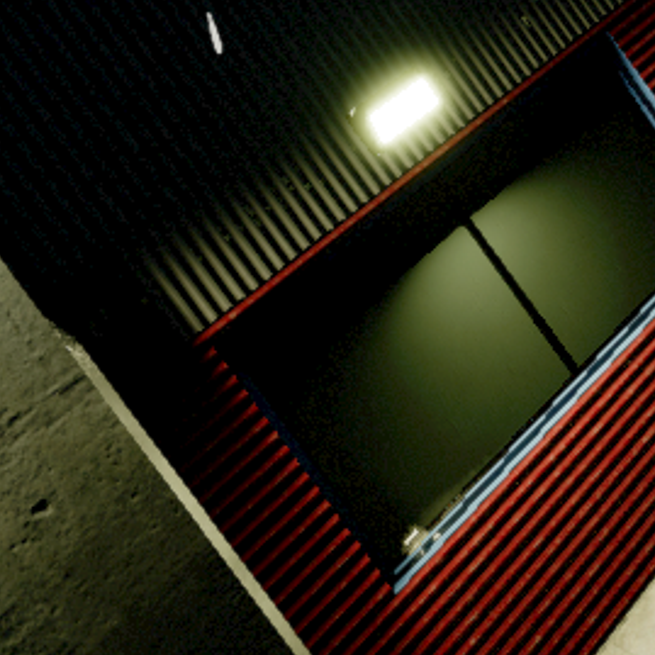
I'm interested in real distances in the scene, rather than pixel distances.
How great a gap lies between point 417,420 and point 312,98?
1792 mm

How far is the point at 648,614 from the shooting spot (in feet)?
13.9

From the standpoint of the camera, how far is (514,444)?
4.44 m

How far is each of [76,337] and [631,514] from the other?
122 inches

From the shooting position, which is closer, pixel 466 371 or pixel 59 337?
pixel 59 337

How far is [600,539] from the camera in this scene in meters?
4.48

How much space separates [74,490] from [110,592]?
0.44 meters

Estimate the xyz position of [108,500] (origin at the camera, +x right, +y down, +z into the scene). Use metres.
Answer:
(-0.90, 0.67, 3.52)

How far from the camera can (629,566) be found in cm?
453

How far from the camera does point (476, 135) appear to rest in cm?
436

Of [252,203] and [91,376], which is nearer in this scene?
[91,376]

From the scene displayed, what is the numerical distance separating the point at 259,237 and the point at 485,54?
1749 millimetres

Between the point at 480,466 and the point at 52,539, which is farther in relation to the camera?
the point at 480,466

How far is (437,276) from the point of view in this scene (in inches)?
171

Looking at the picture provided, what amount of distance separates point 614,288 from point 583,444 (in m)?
0.95

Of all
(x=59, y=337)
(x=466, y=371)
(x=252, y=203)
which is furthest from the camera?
(x=466, y=371)

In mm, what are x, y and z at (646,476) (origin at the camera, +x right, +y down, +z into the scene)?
(1795, 782, 4576)

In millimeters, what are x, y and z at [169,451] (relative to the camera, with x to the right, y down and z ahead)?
(-714, 520, 3802)

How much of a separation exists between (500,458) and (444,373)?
0.54m

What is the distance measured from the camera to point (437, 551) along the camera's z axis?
13.8 feet

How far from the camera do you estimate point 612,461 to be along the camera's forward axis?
4512 mm

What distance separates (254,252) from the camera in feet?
12.9

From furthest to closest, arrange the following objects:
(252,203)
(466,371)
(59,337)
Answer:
1. (466,371)
2. (252,203)
3. (59,337)
